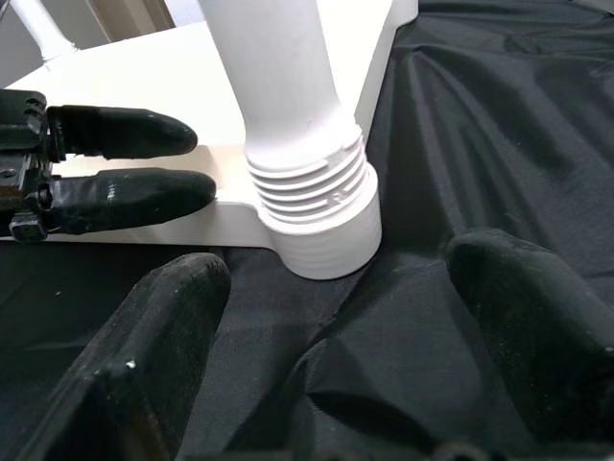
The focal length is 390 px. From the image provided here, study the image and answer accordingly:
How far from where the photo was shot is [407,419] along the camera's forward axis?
12.1 cm

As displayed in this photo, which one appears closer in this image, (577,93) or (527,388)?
(527,388)

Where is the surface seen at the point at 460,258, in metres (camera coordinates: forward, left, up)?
(0.095, -0.038, -0.008)

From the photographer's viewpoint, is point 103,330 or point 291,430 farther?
point 291,430

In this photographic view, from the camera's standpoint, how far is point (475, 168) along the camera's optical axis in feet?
0.716

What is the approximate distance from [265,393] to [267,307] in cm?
4.2

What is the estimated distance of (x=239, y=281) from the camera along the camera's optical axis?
19.1 cm

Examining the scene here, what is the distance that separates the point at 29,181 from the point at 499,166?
0.228m

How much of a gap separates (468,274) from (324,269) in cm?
8.8

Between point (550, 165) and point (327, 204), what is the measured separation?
141mm

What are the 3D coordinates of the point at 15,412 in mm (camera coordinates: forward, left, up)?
(156, 119, -76)

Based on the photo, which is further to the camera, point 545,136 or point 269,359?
point 545,136

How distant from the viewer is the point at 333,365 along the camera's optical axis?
14.0cm

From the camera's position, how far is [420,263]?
17.3 centimetres

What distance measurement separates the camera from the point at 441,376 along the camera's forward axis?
0.129 metres

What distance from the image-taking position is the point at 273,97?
4.98 inches

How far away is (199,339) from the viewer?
3.09 inches
